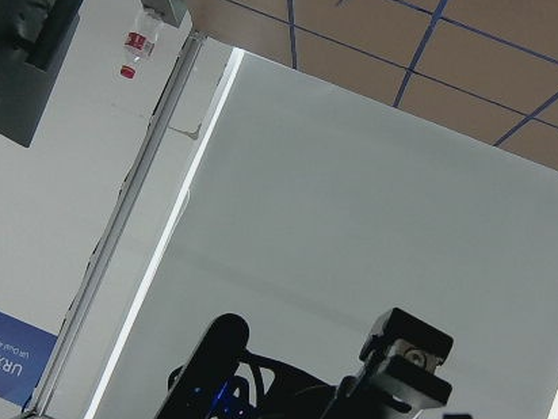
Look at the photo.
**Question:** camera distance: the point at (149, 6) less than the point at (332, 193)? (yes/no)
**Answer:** yes

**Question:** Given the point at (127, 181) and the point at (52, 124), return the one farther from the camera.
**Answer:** the point at (52, 124)

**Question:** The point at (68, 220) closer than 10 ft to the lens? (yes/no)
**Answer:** yes

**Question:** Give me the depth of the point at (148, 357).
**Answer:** roughly 8.2 ft

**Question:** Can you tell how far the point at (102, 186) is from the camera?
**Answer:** roughly 8.2 ft

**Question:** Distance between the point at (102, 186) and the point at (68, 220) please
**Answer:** roughly 0.6 ft

